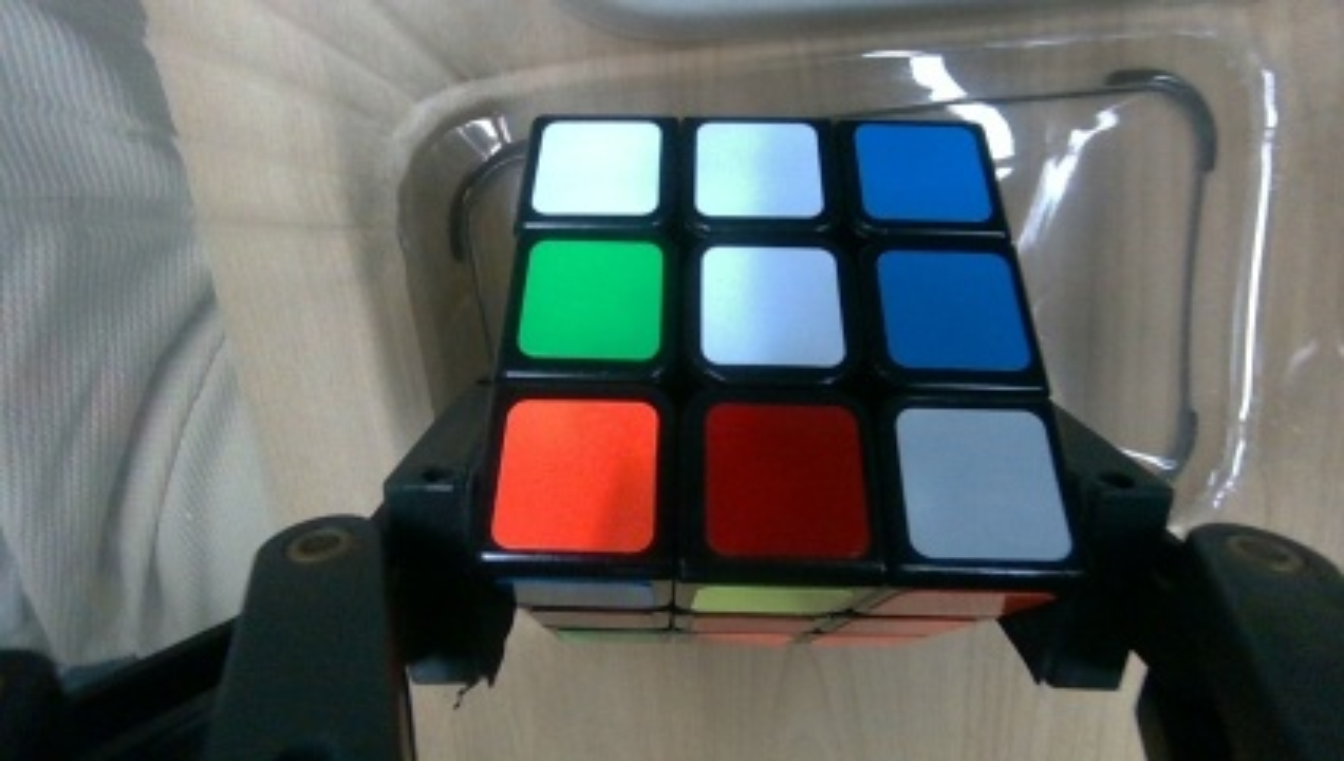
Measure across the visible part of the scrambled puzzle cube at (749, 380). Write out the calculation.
Actual size ≈ 5.9 cm
Endpoints: (496, 380), (1047, 380)
Size in the image = 1047 − 496 = 551 px
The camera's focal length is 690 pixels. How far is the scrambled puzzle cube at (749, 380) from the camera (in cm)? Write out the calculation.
Distance = focal length × actual size ÷ size in the image = 690 × 5.9 ÷ 551 = 7.4 cm
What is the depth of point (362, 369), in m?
0.160
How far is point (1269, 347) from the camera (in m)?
0.168
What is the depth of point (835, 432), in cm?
7.1
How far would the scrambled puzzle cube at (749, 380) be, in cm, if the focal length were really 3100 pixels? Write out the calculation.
Distance = focal length × actual size ÷ size in the image = 3100 × 5.9 ÷ 551 = 33.2 cm
